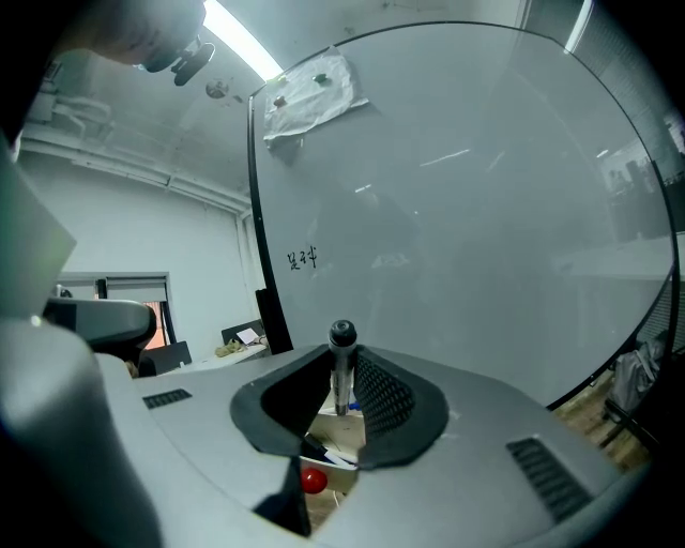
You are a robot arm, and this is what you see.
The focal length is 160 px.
[request] What depth would a depth sensor at the camera report for the whiteboard at 483,213?
[reply] 15.1 cm
[request] What's the z-distance of point 257,313 from the camera?
[reply] 239.4 cm
[request] Please estimate how far point 299,275 lies from the whiteboard at 483,213.
[reply] 25.4 cm
[request] Are the camera and point 422,185 separated by more than 40 cm? Yes or no?
[reply] No
[request] Depth of point 230,354 from the viewer?
[reply] 142.7 cm
